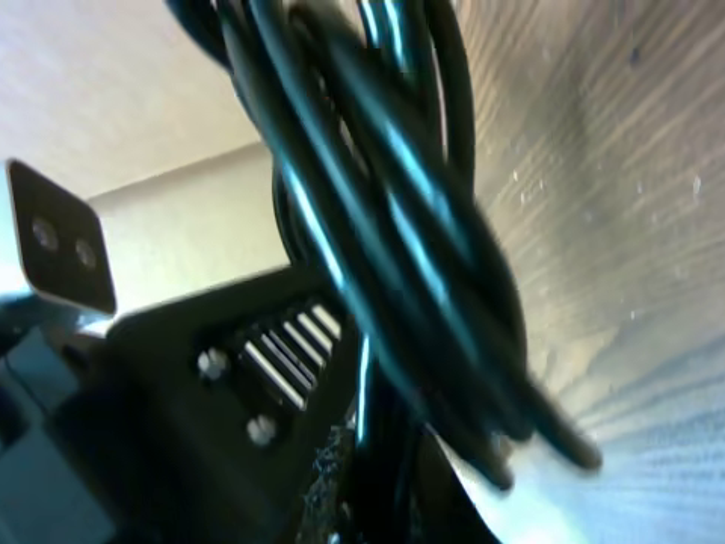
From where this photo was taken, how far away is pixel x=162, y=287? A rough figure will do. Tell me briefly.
In camera coordinates, pixel x=162, y=287 has a depth of 0.92 meters.
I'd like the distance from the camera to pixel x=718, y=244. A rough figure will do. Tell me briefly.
The depth of pixel x=718, y=244 is 0.13 meters.
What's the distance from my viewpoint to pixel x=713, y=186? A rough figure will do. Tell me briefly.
Pixel x=713, y=186 has a depth from the camera of 0.13 meters.
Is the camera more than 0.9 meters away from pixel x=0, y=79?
No.
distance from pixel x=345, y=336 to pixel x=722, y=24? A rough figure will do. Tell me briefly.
The straight-line distance between pixel x=345, y=336 and pixel x=722, y=24 is 0.12 meters.
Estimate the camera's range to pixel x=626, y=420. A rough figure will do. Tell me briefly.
In this image, the depth of pixel x=626, y=420 is roughly 0.23 meters.
